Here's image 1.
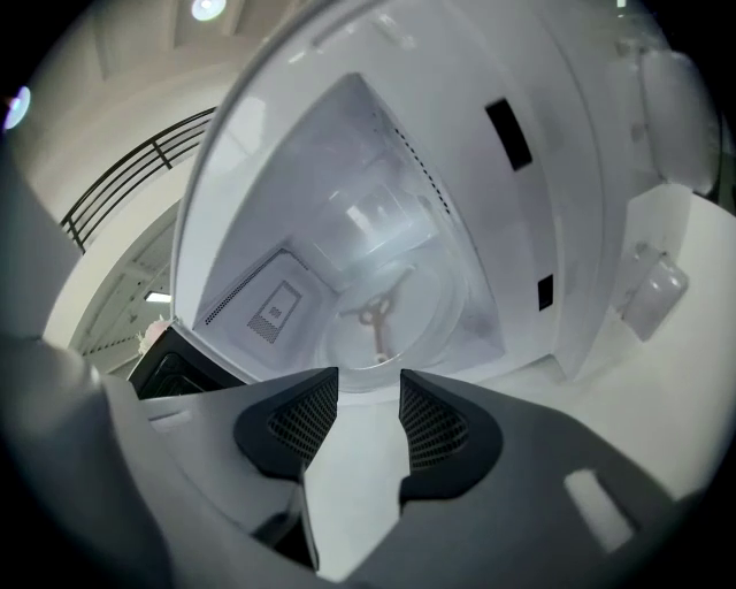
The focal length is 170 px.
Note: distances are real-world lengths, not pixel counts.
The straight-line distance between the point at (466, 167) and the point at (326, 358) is 28.9 cm.
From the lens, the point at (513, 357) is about 10.4 cm away.
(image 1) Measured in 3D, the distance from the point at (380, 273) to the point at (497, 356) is 26.4 cm.
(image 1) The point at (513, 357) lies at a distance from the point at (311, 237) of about 37.7 cm.
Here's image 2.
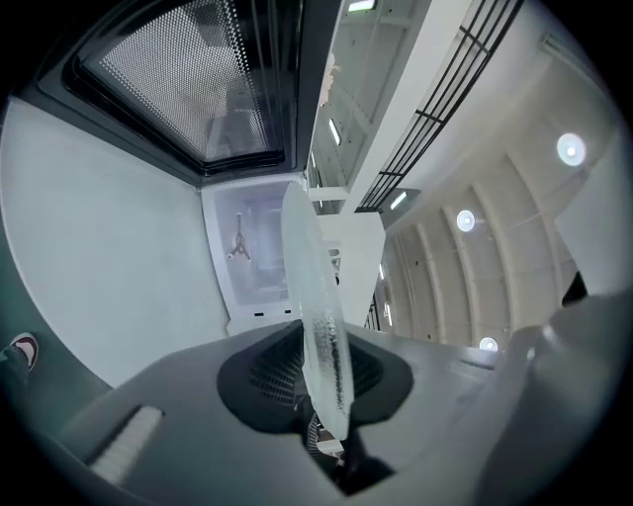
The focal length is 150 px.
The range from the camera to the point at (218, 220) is 29.1 cm.
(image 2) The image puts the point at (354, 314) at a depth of 282.8 cm.
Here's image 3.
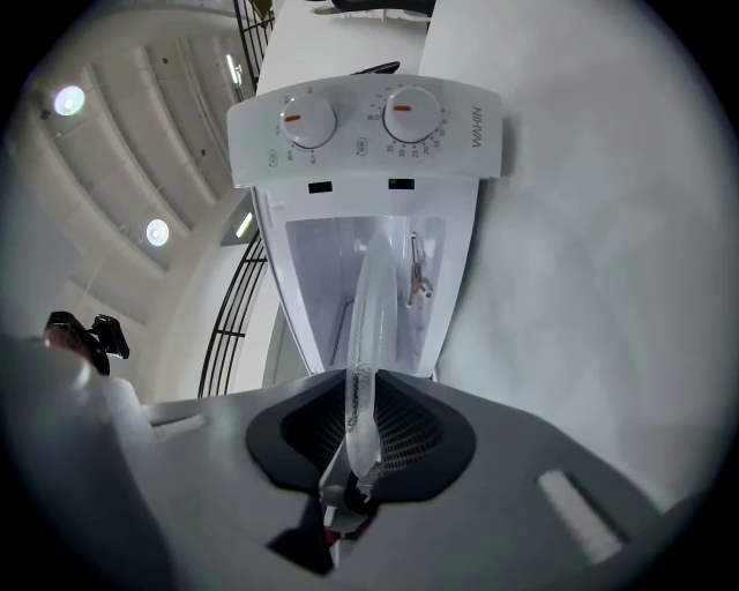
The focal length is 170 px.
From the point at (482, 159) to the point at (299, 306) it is 25.0 cm.
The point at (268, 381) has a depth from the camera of 207.8 cm.
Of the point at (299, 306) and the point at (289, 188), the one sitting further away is the point at (299, 306).
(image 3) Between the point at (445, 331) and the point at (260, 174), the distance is 28.6 cm.
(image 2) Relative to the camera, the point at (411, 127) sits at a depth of 170.5 cm.
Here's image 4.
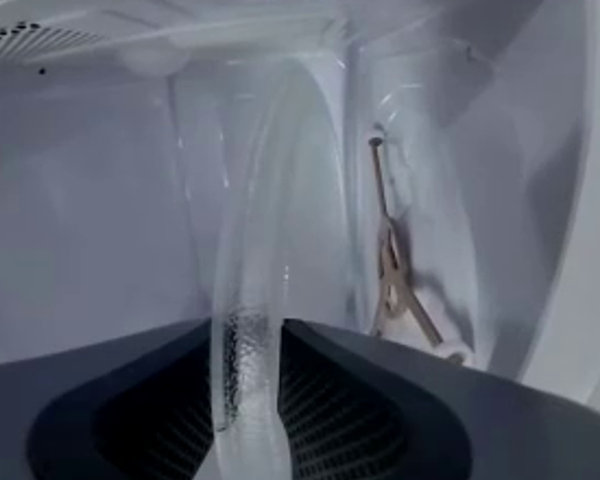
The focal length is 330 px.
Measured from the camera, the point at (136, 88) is 22.5 cm away.
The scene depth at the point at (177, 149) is 29.7 cm.
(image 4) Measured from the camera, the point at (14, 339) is 11.3 cm away.
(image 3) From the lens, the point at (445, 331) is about 24.5 cm away.
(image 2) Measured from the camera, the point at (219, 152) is 19.5 cm away.
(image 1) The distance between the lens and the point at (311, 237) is 35.1 cm.
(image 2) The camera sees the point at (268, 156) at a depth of 22.5 cm.
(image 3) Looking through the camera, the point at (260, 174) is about 11.4 cm away.
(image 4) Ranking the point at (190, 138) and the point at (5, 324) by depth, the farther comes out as the point at (190, 138).
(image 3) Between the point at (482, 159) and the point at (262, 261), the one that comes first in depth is the point at (482, 159).
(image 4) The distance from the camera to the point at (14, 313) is 11.3 cm.
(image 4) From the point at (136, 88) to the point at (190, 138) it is 8.1 cm.
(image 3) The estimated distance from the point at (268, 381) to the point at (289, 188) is 271.4 cm.
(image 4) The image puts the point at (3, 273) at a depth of 10.7 cm.
